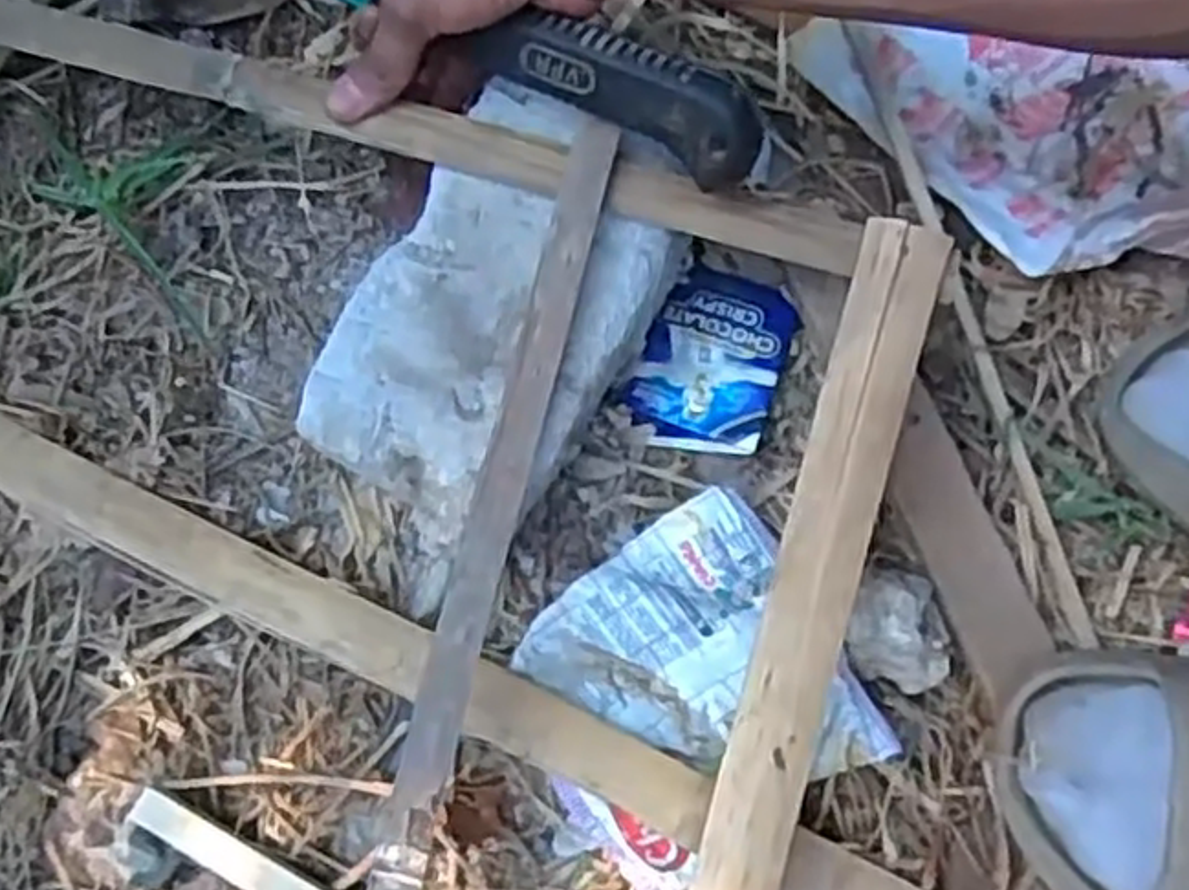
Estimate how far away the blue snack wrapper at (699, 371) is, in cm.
50.9
